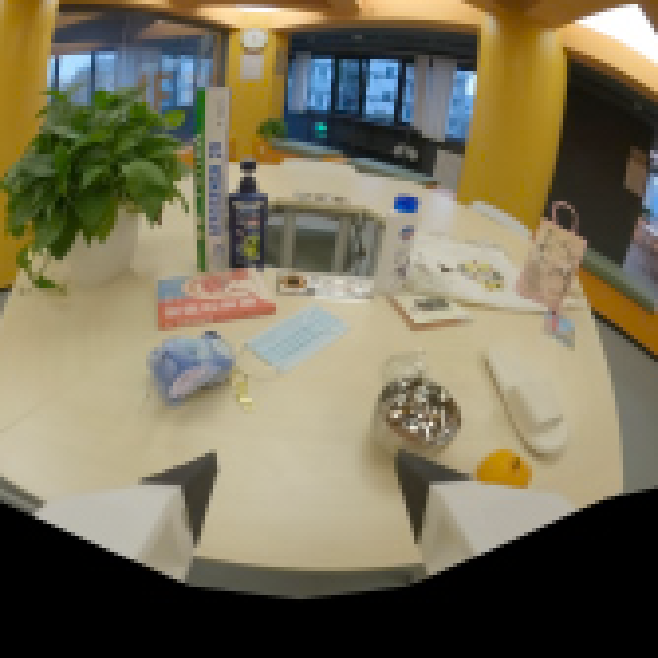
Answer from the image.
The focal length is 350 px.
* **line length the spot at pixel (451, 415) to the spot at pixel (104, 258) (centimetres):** 67
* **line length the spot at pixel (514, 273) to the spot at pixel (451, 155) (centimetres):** 400
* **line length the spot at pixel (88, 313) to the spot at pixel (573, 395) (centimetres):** 92
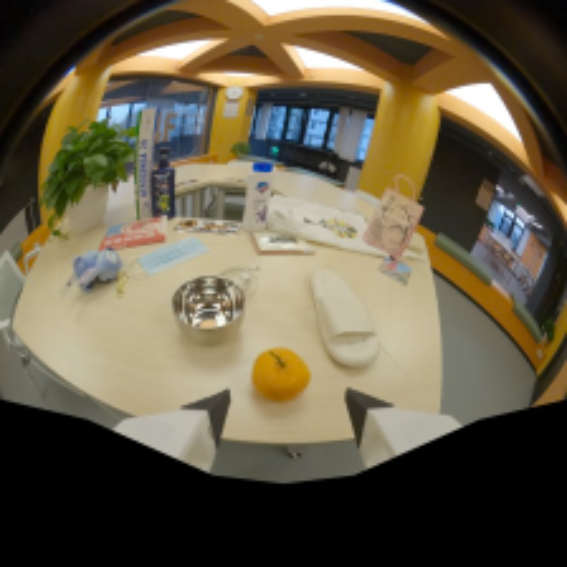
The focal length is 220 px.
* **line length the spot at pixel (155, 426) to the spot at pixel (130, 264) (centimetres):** 48
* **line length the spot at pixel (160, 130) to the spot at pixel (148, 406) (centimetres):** 478
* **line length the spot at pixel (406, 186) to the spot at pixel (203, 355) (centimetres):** 285
